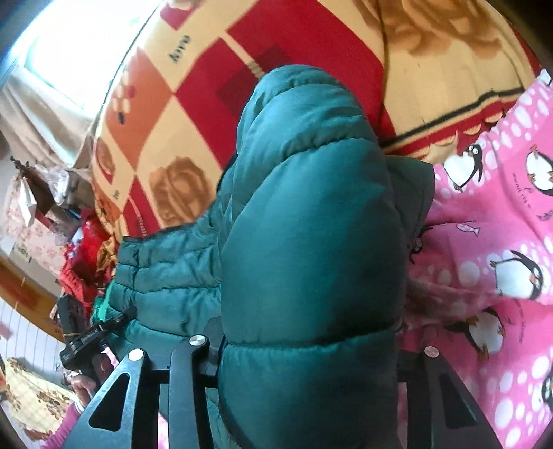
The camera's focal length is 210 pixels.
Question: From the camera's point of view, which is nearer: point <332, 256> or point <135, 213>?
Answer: point <332, 256>

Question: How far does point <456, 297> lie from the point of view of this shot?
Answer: 0.109 m

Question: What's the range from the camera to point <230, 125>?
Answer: 0.253 m

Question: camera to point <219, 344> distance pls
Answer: 0.080 m

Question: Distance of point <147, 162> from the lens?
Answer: 0.368 m

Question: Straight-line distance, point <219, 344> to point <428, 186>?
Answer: 0.166 m

